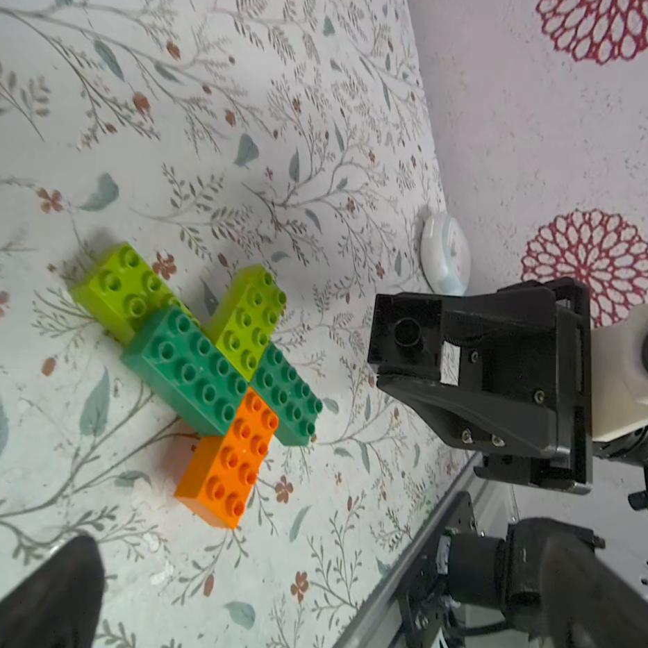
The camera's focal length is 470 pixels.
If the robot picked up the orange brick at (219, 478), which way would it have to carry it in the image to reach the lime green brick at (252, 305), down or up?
up
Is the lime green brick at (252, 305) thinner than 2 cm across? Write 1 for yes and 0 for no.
0
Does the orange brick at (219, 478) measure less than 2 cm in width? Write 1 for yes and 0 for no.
0
